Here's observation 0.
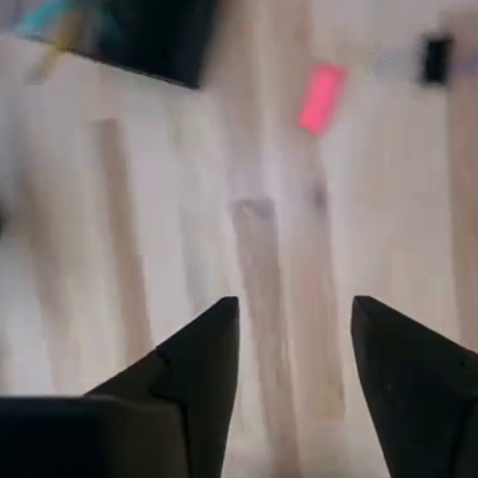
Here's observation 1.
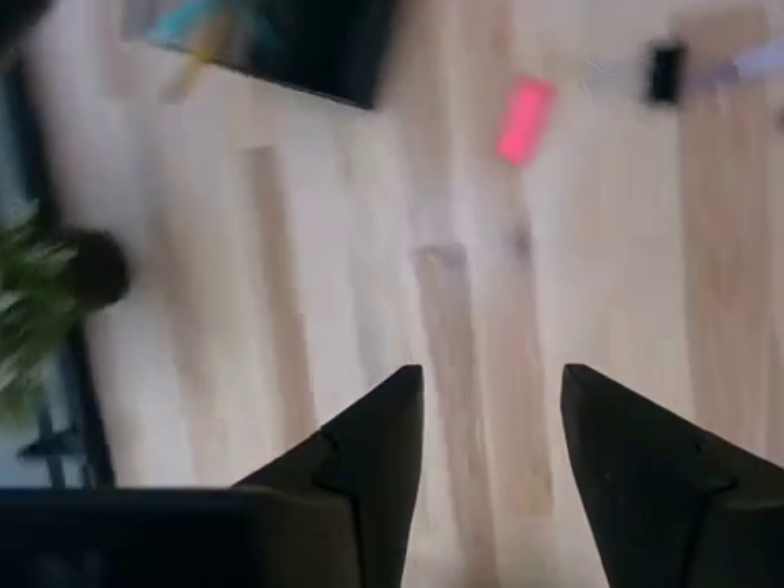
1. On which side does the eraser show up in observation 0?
right
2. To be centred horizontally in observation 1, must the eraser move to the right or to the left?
left
